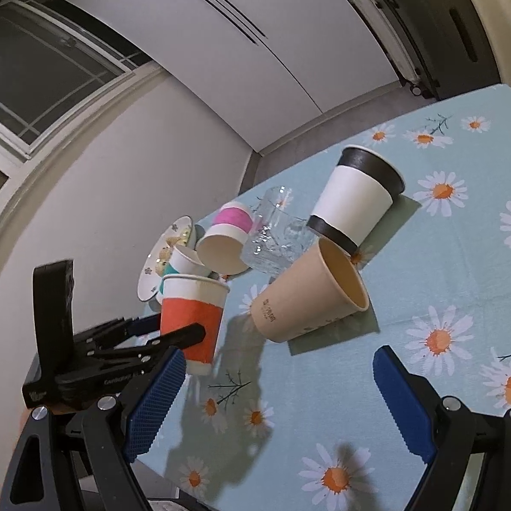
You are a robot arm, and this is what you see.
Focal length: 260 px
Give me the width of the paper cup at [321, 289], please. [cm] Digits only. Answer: 5.5
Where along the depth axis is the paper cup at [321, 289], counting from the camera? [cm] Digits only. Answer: 18.9
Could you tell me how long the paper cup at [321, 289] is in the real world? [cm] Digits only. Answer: 10.1
